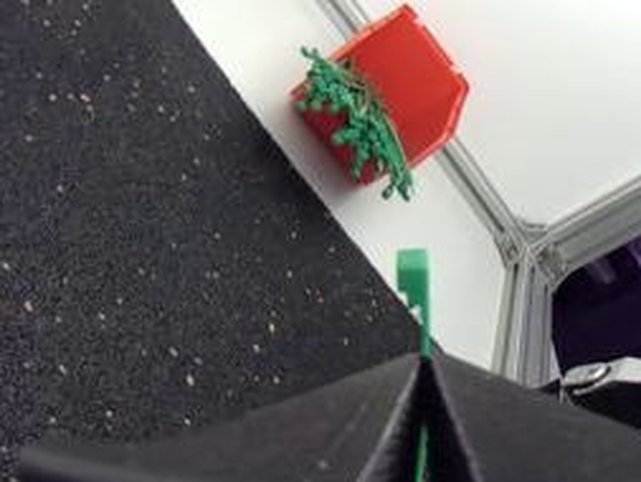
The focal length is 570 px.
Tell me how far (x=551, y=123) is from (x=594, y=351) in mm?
467

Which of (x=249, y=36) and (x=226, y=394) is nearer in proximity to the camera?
(x=226, y=394)

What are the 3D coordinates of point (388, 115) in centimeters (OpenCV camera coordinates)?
(8.9, -16.8, 75.0)

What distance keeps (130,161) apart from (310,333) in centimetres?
18.9

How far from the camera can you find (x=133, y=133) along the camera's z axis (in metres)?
0.403

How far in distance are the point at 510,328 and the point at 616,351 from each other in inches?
16.42

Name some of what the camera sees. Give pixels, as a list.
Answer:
- green cable tie (414,285)

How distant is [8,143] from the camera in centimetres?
31.6

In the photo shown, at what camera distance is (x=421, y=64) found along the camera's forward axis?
71.0 centimetres

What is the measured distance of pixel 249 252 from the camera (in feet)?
1.452

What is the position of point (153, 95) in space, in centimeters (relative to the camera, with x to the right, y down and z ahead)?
(-13.7, -11.4, 43.8)

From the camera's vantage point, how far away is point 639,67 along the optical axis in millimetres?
710

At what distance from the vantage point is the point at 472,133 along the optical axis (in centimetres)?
85.4

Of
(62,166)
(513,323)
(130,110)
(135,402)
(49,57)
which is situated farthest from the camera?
(513,323)

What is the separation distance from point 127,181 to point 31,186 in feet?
0.250

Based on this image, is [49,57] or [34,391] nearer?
[34,391]

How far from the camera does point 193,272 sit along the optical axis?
1.275 ft

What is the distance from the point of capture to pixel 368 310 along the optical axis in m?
0.519
